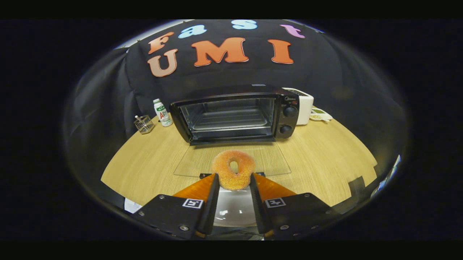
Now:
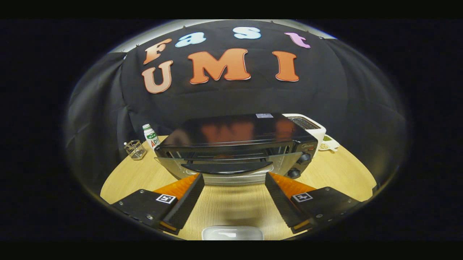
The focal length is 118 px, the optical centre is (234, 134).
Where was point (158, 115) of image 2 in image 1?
[164, 96]
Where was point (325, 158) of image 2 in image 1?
[319, 127]
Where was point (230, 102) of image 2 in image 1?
[230, 81]
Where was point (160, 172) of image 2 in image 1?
[168, 138]
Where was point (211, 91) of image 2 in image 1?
[214, 71]
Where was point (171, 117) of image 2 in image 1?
[177, 97]
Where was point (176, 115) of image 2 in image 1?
[181, 95]
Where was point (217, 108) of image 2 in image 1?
[219, 87]
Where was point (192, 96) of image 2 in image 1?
[196, 77]
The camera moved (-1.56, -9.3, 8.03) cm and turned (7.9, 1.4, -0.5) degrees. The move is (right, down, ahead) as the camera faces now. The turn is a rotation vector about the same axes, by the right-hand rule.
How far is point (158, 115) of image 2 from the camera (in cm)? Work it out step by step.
Match in image 1: (164, 96)
Lens distortion: too large to triangulate
Depth by eye ≈ 88.1 cm
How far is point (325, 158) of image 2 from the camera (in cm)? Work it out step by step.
Match in image 1: (319, 127)
Lens distortion: too large to triangulate
Depth by eye ≈ 38.4 cm
